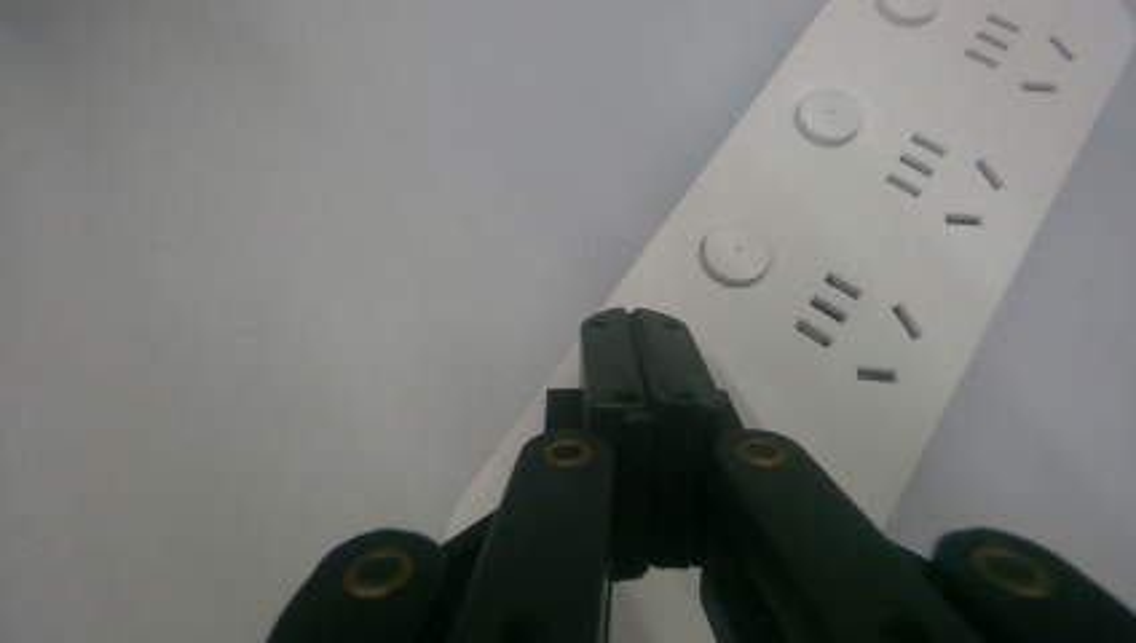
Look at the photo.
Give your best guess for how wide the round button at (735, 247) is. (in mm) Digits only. 14
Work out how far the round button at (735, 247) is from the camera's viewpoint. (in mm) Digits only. 123
